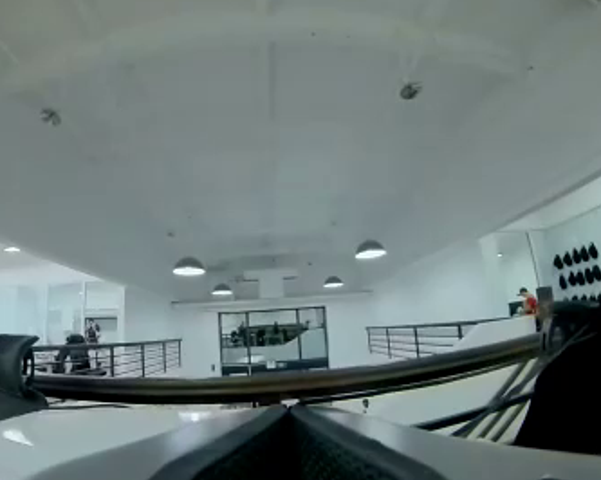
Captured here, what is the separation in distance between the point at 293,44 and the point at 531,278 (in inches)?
188.48

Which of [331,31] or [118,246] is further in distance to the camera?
[118,246]

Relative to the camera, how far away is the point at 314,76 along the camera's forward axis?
8.376 ft

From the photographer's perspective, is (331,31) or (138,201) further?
(138,201)

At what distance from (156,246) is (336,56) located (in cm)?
432.1

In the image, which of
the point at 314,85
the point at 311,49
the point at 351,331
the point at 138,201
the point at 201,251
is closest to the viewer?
the point at 311,49

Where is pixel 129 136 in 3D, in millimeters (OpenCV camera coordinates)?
(-1934, -1243, 2740)

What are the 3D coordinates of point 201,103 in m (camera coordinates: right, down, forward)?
(-1.011, -1.451, 2.639)

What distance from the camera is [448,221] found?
4078 millimetres

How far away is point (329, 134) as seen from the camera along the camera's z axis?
326.9 cm

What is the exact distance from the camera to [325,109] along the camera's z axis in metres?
2.928

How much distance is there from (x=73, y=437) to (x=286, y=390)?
1.812ft

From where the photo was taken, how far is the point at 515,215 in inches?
116.09

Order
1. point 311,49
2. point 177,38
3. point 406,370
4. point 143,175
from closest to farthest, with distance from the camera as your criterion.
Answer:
1. point 406,370
2. point 177,38
3. point 311,49
4. point 143,175

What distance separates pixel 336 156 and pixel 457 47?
6.197 feet

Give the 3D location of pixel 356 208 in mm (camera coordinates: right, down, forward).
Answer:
(969, -555, 4723)

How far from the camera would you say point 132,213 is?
3932 mm

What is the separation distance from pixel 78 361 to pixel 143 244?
2.413m

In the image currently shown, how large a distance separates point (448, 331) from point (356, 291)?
3.455 meters

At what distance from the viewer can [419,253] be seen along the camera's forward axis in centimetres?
499.1

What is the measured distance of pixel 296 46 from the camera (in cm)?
224.9

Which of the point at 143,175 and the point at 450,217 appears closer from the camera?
the point at 143,175

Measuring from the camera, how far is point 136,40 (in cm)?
186.9
